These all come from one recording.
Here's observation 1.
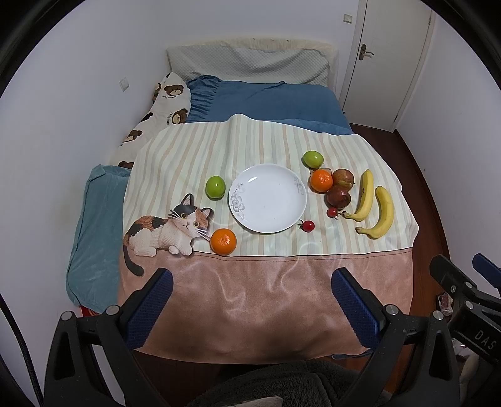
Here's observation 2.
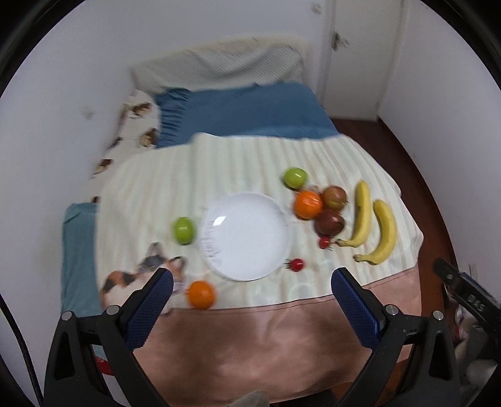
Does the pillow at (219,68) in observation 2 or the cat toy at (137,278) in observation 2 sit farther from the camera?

Ranking the pillow at (219,68) in observation 2 and the cat toy at (137,278) in observation 2 by depth, the farther comes out as the pillow.

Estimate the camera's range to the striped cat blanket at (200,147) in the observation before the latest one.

Measured from the camera, the striped cat blanket at (200,147) in the observation before the latest one is 21.1 in away.

